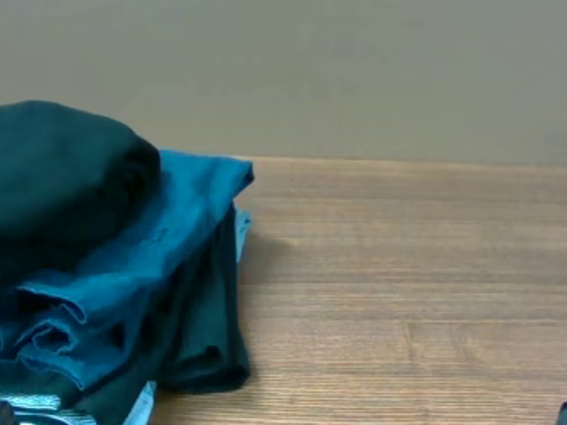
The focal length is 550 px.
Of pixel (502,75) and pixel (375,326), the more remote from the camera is pixel (502,75).
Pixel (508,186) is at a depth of 56 cm.
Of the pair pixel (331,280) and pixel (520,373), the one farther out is pixel (331,280).
